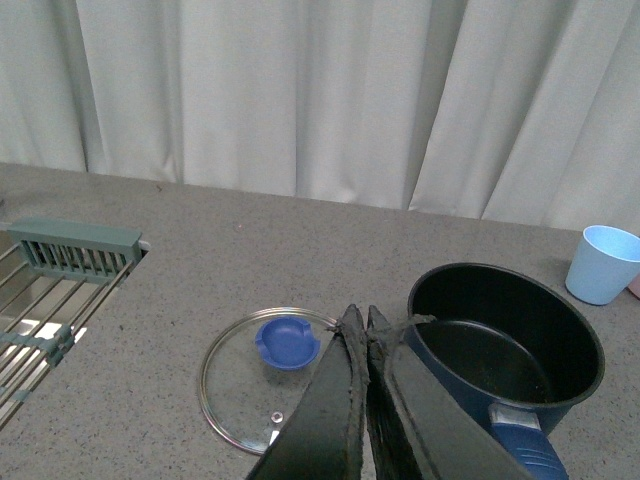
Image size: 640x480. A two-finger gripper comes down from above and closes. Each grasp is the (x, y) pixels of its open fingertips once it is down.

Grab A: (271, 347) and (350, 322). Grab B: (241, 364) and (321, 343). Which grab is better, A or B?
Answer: B

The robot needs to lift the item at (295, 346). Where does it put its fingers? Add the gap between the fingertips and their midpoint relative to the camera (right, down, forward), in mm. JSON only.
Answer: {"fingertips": [[244, 361], [328, 361]], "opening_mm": 80, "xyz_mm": [-31, 110, 381]}

